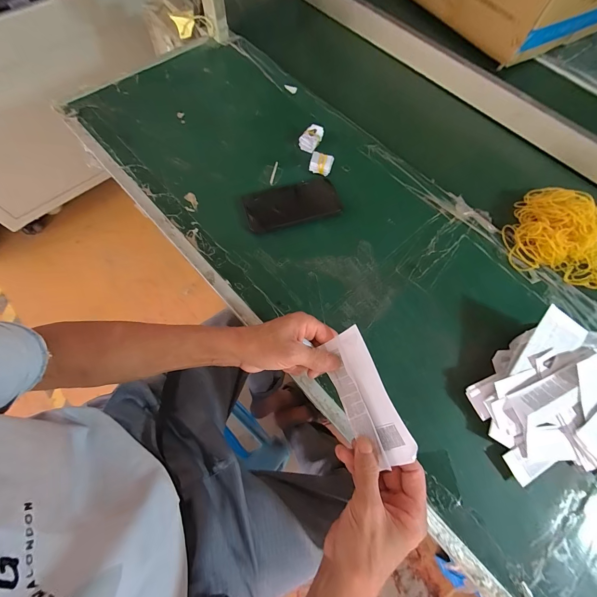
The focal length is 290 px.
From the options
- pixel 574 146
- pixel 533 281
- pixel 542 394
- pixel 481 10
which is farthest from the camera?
pixel 481 10

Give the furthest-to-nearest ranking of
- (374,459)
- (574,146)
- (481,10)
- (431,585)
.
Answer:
(431,585) → (481,10) → (574,146) → (374,459)

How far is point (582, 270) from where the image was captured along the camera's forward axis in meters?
0.466

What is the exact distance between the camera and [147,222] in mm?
1243

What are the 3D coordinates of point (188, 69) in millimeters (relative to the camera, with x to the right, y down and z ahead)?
(-231, -479, 612)

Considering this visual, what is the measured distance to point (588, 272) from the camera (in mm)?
465

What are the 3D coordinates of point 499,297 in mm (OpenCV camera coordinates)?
(306, -2, 446)

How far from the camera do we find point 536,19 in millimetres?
578

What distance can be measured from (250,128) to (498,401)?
2.030 feet

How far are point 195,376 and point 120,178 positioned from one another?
360 millimetres

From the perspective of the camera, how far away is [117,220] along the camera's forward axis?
127.5 cm

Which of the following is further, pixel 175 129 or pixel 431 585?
pixel 431 585

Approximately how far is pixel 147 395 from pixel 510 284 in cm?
58.4

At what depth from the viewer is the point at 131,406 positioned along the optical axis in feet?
1.446

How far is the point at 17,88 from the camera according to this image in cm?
81.3

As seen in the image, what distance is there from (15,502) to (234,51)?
803 millimetres

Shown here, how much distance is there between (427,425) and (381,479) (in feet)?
0.354

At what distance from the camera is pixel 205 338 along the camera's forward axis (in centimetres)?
33.2

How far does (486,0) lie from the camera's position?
0.633 meters

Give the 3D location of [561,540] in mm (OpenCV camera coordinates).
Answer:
(299, 276, 334)

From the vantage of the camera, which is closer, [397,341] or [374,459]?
[374,459]

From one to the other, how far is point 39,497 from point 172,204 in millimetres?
407

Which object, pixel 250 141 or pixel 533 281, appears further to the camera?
pixel 250 141
